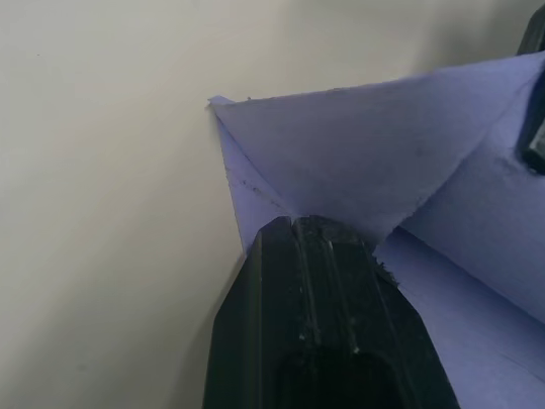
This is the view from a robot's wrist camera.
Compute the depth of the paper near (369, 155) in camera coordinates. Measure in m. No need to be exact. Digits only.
0.08
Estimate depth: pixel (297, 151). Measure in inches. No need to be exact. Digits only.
4
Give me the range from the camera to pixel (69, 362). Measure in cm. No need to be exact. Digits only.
8
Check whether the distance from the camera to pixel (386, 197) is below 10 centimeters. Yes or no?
Yes.
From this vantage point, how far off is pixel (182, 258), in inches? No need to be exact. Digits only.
4
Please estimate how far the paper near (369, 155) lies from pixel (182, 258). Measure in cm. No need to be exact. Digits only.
5
